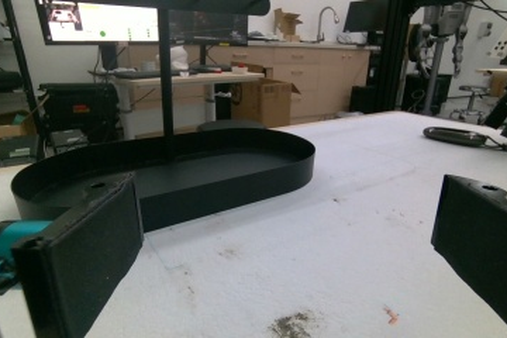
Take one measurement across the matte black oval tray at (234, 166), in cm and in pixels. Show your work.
Physical size ≈ 26.0 cm
Edges: (16, 200), (313, 164)
Size in pixels = √((313 − 16)² + (200 − 164)²) = 299 px
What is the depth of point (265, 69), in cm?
246.4
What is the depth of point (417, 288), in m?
0.19
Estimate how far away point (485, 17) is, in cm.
379.3
